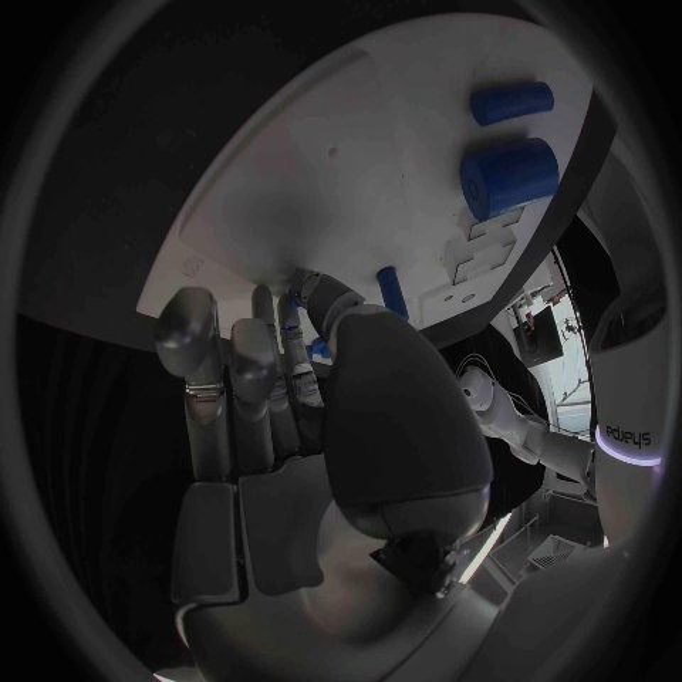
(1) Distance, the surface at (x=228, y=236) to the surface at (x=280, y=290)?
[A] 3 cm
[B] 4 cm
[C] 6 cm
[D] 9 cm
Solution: C
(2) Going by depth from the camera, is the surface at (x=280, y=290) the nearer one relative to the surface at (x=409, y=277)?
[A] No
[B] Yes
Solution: B
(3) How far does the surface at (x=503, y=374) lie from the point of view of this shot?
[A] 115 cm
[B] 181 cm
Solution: A
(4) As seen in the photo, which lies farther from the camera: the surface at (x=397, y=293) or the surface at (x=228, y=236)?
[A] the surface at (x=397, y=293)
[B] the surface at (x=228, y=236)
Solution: A
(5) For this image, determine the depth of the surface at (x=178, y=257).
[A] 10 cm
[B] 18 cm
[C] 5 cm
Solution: A
